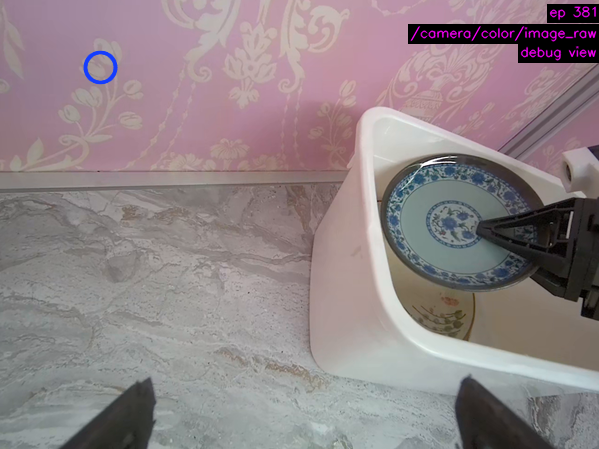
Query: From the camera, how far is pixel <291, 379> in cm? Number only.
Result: 32.4
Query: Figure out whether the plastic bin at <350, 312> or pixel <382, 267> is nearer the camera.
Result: pixel <382, 267>
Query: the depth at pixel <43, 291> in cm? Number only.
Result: 29.0
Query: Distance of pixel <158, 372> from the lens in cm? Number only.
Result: 28.8
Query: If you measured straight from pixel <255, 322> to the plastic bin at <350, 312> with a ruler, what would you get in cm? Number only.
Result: 12.8
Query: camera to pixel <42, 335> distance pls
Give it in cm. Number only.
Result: 27.3
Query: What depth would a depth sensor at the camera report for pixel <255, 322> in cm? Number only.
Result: 34.2
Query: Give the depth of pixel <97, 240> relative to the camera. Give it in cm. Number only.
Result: 33.0
